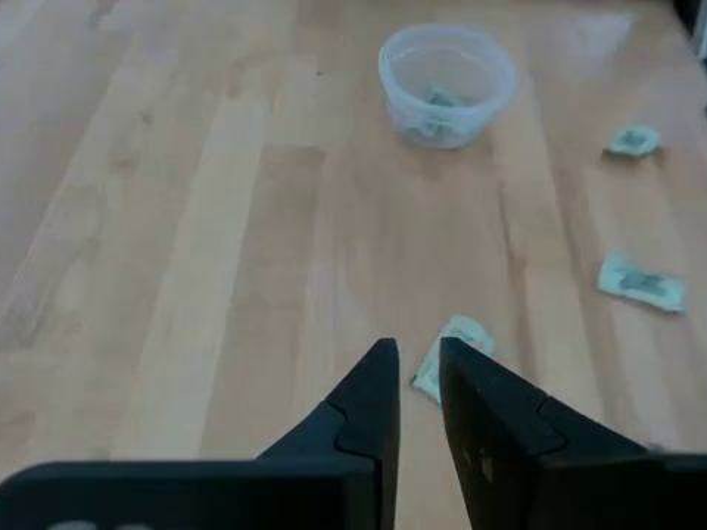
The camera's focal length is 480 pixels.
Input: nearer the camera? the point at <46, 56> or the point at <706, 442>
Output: The point at <706, 442>
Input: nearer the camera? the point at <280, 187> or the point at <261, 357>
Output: The point at <261, 357>
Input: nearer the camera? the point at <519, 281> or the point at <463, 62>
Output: The point at <519, 281>
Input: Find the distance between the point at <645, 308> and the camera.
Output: Roughly 31.9 cm
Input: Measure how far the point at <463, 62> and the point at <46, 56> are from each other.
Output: Roughly 36.5 cm
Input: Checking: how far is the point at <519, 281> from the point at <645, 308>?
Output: Roughly 8.9 cm
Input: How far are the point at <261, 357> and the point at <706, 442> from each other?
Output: Roughly 27.2 cm
